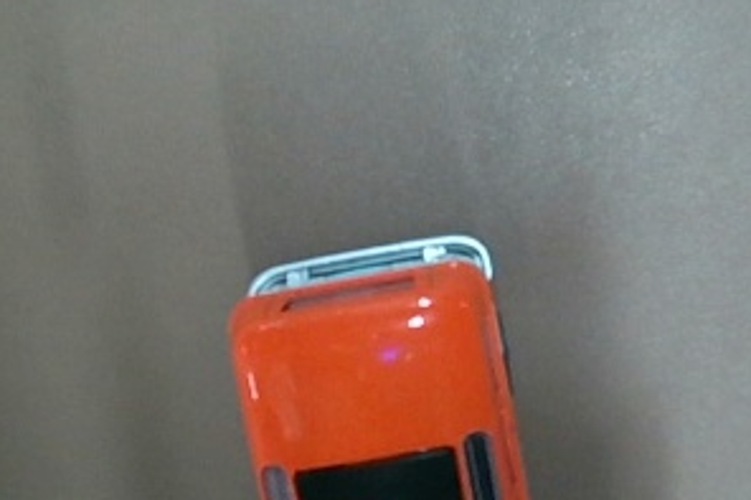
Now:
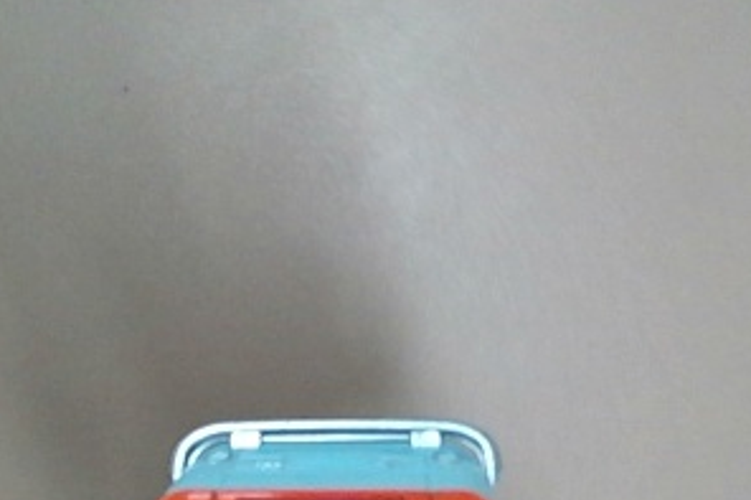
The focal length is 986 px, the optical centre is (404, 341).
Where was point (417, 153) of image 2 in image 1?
[693, 49]
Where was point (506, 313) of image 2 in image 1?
out of view
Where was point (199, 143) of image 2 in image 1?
out of view
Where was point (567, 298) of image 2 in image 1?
out of view
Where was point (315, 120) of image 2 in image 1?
out of view
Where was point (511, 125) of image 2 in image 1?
out of view
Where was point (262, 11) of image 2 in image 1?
out of view
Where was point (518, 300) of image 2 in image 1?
out of view
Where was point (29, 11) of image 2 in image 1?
out of view
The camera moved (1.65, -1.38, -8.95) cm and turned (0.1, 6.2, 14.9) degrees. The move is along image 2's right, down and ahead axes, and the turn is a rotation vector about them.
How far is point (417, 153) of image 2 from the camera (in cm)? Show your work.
In image 1: (693, 49)
Lens distortion: small
Corrected for the turn = (693, 49) rotated by (-0.1, -6.2, -14.9) degrees = (499, 7)
Parallax in y = 7 − 153 = -146 px
Pixels from centre = 7 − 341 = -334 px
Depth = (focal length × move down − pixels from centre × move ahead) ÷ parallax = (986 × (-1.38) − (-334) × (-8.95)) ÷ (-146) = (-1360.68 − 2989.3) ÷ (-146) = -4349.98 ÷ (-146) = 29.8 cm
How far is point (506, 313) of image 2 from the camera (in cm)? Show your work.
In image 1: out of view, so can't triangulate
Depth ≈ 30.6 cm
